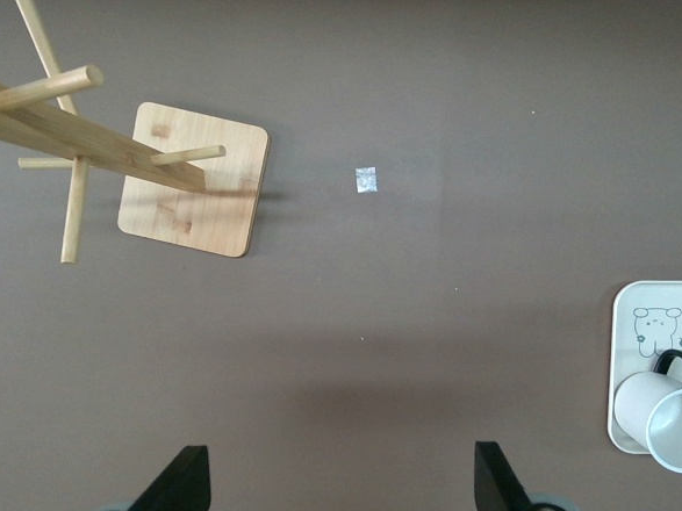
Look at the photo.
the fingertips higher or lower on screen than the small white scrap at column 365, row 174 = Lower.
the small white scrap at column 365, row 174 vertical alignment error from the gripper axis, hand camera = Up: 16.0 cm.
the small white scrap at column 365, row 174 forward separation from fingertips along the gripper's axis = 39.7 cm.
